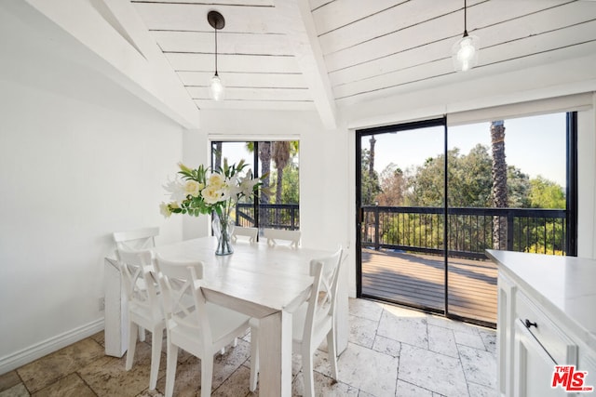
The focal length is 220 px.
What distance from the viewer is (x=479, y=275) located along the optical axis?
302 centimetres

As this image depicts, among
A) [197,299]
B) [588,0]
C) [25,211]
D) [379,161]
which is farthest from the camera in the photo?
[379,161]

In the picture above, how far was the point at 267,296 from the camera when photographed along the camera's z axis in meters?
1.08

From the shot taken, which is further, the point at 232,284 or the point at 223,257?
the point at 223,257

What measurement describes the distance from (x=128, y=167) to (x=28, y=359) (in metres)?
1.69

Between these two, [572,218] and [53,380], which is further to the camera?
[572,218]

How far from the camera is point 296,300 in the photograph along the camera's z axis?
1109 mm

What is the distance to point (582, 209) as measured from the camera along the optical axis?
1.80 meters

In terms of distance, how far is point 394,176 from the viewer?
110 inches

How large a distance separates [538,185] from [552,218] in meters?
0.33

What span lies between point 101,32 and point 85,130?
94 centimetres

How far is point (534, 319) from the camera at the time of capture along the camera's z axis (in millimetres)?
877

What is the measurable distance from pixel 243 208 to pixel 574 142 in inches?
135

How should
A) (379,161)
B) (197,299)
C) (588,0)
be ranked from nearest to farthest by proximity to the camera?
(197,299) < (588,0) < (379,161)

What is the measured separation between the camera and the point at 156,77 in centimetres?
208

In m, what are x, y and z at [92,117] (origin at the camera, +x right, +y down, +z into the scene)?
(-1.89, -0.75, 2.04)

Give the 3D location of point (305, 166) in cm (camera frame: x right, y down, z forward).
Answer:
(10, -42, 289)

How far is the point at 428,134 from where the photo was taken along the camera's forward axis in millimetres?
2480

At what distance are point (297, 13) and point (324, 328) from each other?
2.03m

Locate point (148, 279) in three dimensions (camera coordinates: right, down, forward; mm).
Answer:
(-933, 506, 1378)

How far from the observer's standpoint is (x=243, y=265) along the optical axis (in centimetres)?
154

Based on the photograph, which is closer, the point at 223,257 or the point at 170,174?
the point at 223,257

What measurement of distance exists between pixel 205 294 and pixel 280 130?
2.24 m
